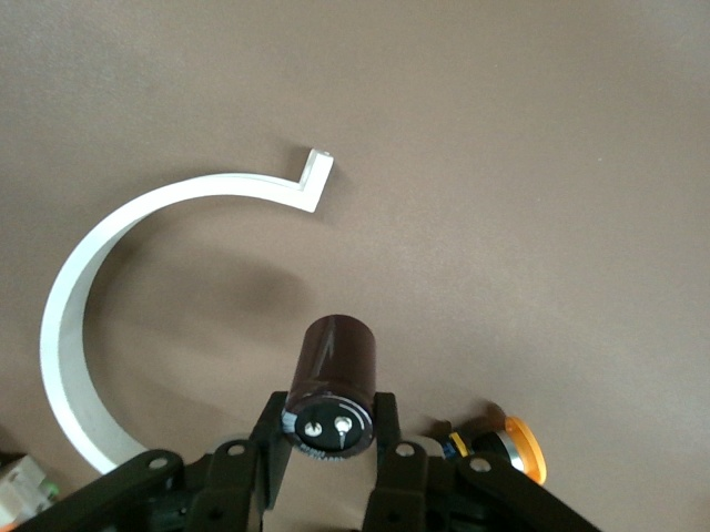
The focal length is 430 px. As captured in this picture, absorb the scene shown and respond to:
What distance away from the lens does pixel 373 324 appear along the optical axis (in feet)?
0.749

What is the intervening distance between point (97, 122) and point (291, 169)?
0.083 metres

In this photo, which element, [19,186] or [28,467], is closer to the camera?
[19,186]

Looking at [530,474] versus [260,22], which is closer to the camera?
[260,22]

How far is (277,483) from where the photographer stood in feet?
0.449

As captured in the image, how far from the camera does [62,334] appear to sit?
0.175 metres

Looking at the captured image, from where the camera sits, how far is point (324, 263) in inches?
8.46

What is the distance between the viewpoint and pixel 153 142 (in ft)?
0.609

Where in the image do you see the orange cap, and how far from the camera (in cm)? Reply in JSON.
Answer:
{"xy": [530, 449], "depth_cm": 23.6}

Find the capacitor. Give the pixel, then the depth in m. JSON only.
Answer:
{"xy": [331, 382], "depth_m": 0.136}

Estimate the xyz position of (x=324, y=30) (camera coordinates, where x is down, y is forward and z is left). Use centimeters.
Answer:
(-10.8, 19.2, 1.5)

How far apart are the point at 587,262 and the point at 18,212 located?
28.9 centimetres

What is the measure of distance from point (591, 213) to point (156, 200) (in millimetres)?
228

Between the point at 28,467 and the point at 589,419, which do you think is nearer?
the point at 28,467

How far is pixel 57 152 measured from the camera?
17.8 centimetres

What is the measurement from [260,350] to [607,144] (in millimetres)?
221

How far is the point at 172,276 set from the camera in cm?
19.9

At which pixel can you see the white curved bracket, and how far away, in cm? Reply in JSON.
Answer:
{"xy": [78, 309], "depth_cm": 18.3}

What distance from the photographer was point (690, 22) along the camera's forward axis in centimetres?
23.6

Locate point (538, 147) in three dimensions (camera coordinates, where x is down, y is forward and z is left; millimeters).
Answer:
(-66, 230, -97)
